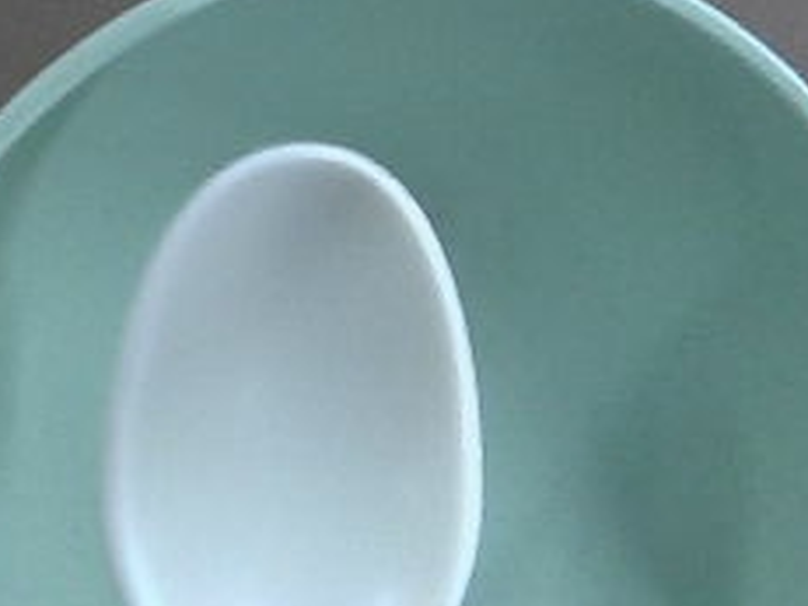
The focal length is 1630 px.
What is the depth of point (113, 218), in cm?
21.1
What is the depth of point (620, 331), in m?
0.229
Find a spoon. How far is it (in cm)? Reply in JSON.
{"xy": [292, 502], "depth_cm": 15.8}
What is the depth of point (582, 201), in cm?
22.3
